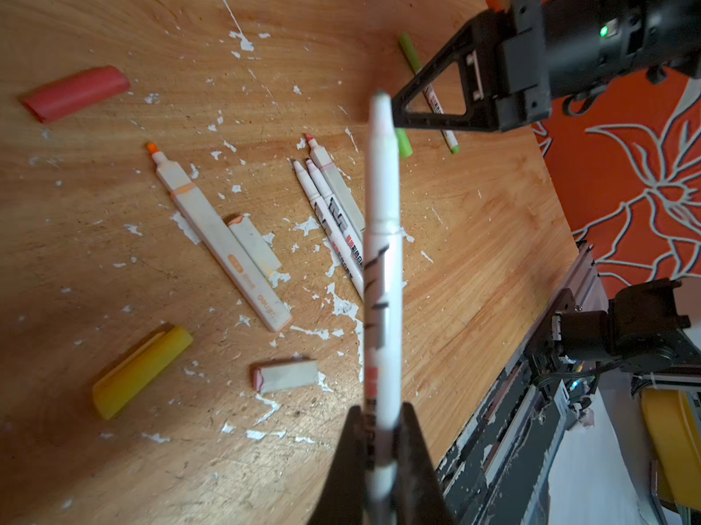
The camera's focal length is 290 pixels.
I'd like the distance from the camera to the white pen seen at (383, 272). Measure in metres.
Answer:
~0.072 m
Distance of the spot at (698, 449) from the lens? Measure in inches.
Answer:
~22.4 in
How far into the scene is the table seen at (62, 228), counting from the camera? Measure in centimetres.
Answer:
~14.8 cm
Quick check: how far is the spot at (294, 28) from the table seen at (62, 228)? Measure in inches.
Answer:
~8.5 in
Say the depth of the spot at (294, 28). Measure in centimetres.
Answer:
~25.0 cm
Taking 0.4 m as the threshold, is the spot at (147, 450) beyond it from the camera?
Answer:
No
